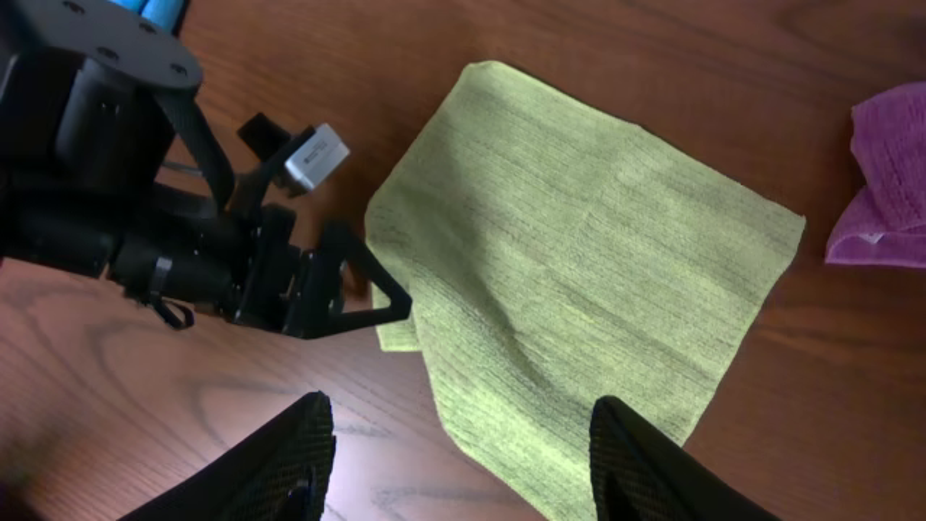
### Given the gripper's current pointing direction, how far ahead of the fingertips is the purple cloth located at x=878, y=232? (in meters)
0.238

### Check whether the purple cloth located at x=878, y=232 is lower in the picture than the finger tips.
no

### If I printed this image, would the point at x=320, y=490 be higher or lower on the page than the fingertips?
lower

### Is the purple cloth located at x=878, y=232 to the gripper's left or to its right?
right

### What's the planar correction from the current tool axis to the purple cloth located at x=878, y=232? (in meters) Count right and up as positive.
(0.296, -0.049)

